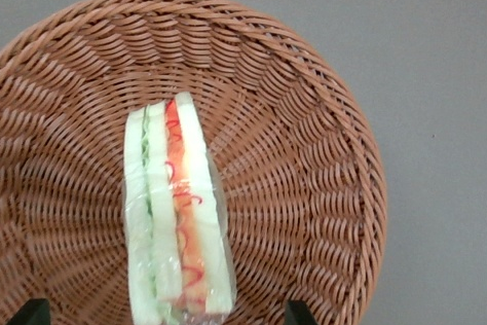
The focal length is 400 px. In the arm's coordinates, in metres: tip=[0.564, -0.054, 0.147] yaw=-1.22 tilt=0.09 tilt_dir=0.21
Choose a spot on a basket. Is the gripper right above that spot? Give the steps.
Basket: at (27, 189)
Going straight down, the gripper lands at: (173, 288)
Gap right in the picture ≈ -0.113 m
Gap up in the picture ≈ 0.036 m
Picture right, in the arm's axes = (cos(yaw), sin(yaw)) = (cos(-1.22), sin(-1.22)) = (0.344, -0.939)
Picture up, in the arm's axes = (-sin(yaw), cos(yaw)) = (0.939, 0.344)
Move = gap right · picture right + gap up · picture up = -0.113 · (0.344, -0.939) + 0.036 · (0.939, 0.344) = (-0.005, 0.118) m
Goal = tip + move = (0.564, -0.054) + (-0.005, 0.118) = (0.559, 0.064) m
Distance to move = √((-0.005)² + 0.118²) = 0.118 m
Lined up (within 0.02 m)? 0.118 ≥ 0.02, so no
